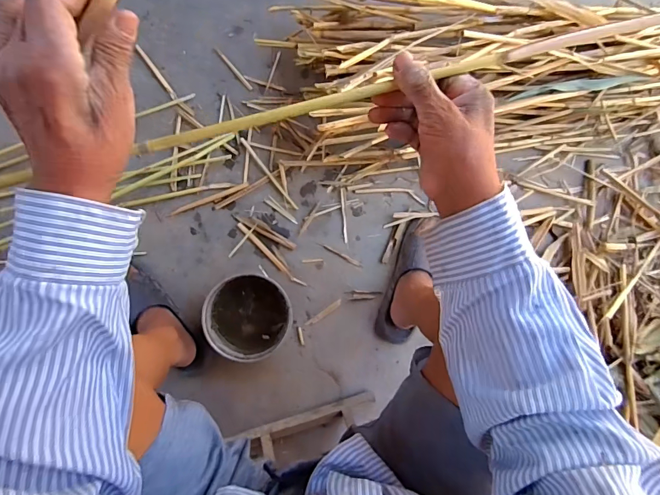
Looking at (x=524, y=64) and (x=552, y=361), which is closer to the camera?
(x=552, y=361)

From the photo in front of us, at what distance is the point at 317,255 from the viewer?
0.827 m

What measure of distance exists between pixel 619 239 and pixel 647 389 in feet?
1.120

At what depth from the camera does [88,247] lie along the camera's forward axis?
272 millimetres

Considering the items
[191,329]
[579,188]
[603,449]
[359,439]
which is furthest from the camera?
[579,188]

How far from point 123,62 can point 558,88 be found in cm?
84.3

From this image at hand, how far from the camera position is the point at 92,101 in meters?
0.256

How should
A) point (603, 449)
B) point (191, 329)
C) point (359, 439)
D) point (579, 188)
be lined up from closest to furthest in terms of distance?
point (603, 449) → point (359, 439) → point (191, 329) → point (579, 188)

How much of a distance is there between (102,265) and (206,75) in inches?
25.43

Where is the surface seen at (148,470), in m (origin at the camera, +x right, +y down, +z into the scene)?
(-0.171, 0.210, 0.376)

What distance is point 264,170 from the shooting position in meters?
0.818

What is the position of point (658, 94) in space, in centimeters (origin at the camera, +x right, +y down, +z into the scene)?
(78.8, -36.8, 96.0)

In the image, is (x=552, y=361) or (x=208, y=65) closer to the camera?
(x=552, y=361)

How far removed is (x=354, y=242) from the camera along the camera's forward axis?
2.774 ft

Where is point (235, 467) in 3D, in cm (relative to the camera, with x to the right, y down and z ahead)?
(-11.3, 26.2, 47.5)

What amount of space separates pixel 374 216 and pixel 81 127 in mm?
650

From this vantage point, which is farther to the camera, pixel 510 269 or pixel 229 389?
pixel 229 389

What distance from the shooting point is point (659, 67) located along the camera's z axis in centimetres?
85.5

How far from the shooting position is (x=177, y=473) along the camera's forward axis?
40.6 centimetres

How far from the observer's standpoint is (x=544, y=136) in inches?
35.44

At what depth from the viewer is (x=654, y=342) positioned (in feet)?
2.900

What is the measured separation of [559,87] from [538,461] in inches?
30.54

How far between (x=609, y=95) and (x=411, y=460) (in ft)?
2.900
